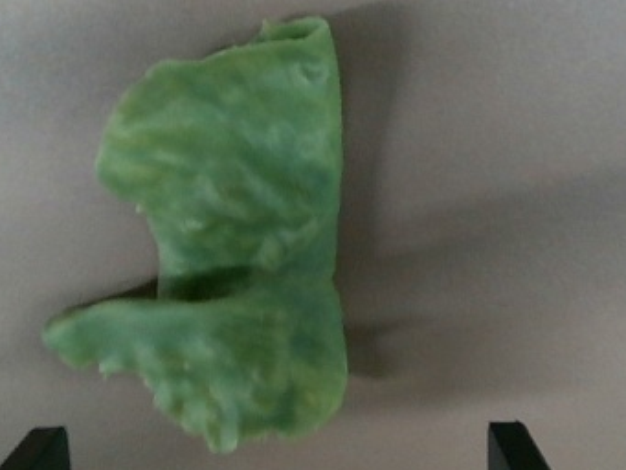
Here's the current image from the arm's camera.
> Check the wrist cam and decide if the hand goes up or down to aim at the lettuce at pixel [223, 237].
up
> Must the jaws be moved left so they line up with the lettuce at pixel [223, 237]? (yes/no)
yes
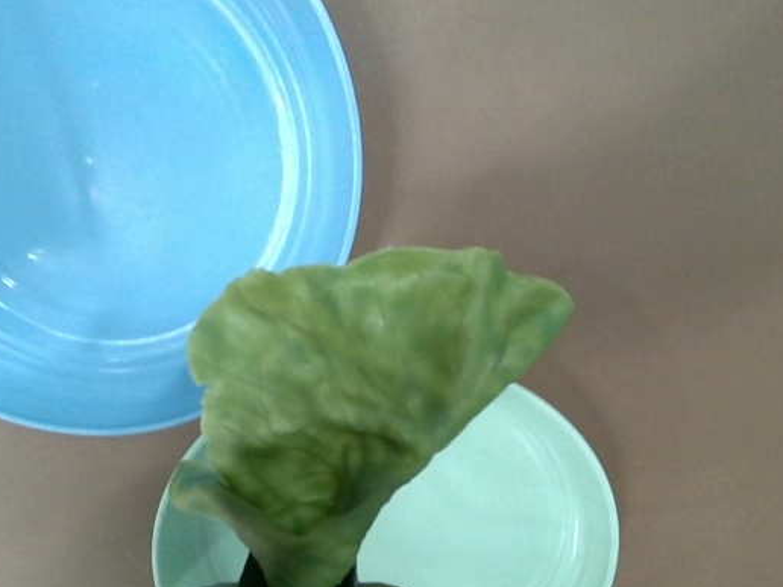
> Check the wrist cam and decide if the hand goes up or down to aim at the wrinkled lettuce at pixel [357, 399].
up
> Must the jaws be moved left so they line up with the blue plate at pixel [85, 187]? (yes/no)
yes
